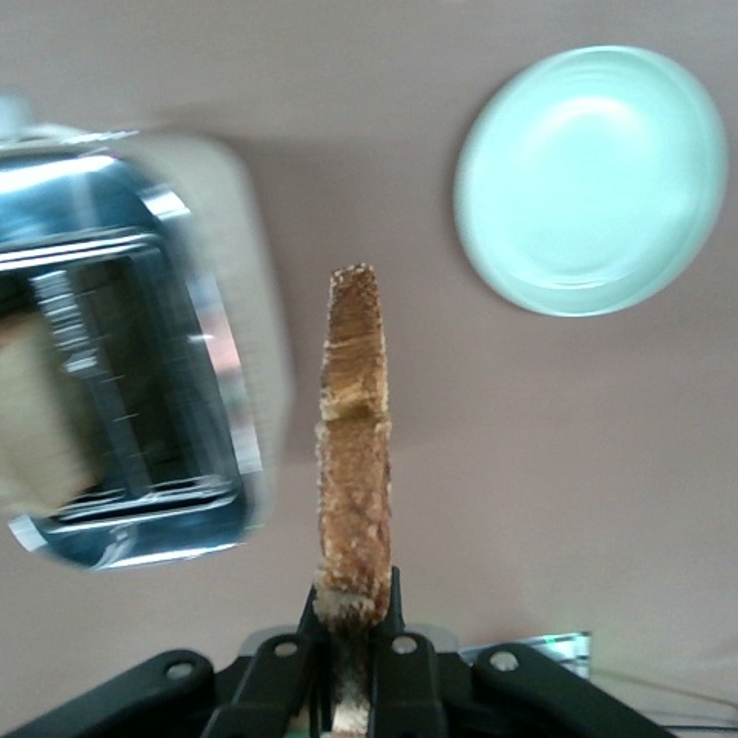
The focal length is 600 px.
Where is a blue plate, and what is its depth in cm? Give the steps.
Pixel: (592, 169)
Endpoints: (591, 48), (591, 314)
Span in pixels = 314 - 48 = 266 px
True span ≈ 19.9 cm
Depth = focal length * true span / span in pixels = 600 * 19.9 / 266 = 44.9 cm
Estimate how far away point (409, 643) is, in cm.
11.8
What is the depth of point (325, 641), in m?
0.127
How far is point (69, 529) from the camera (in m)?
0.353
